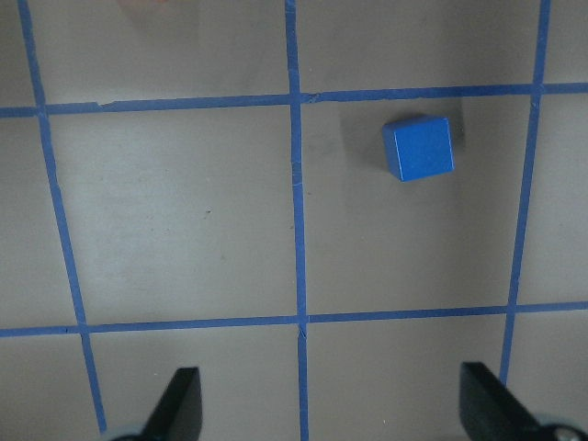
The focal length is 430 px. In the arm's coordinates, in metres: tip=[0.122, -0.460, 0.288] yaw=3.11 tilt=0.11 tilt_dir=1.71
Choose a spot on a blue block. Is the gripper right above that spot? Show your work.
Blue block: pixel (417, 142)
Spot straight below the gripper: (302, 215)
Gap right in the picture ≈ 0.103 m
Gap up in the picture ≈ 0.075 m
Picture right, in the arm's axes = (cos(yaw), sin(yaw)) = (cos(3.11), sin(3.11)) = (-1.000, 0.032)
Picture up, in the arm's axes = (-sin(yaw), cos(yaw)) = (-0.032, -1.000)
Move = gap right × picture right + gap up × picture up = 0.103 × (-1.000, 0.032) + 0.075 × (-0.032, -1.000) = (-0.105, -0.072) m
Goal = tip + move = (0.122, -0.460) + (-0.105, -0.072) = (0.017, -0.532) m
Distance to move = √((-0.105)² + (-0.072)²) = 0.127 m
Lined up (within 0.02 m)? 0.127 ≥ 0.02, so no
